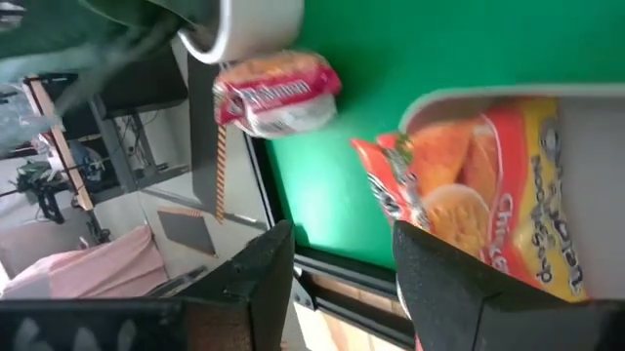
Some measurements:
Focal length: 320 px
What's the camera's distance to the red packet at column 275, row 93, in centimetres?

I'd estimate 22.2 centimetres.

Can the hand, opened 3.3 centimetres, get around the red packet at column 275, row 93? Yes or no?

no

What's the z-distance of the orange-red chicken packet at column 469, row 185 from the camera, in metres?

0.135 metres.

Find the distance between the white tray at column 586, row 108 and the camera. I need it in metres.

Around 0.163 metres.

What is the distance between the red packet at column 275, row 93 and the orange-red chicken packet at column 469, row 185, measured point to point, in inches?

Roughly 5.6 inches.

